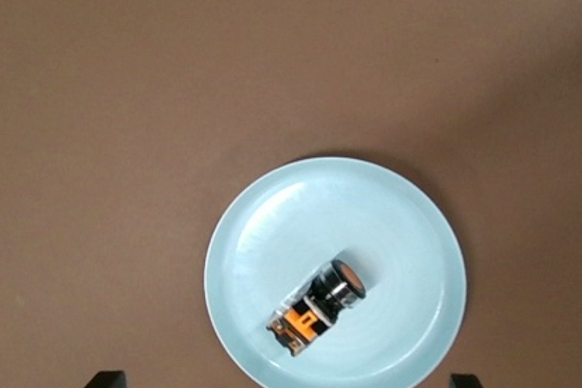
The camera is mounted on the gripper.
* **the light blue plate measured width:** 18.3cm
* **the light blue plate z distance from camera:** 39.0cm
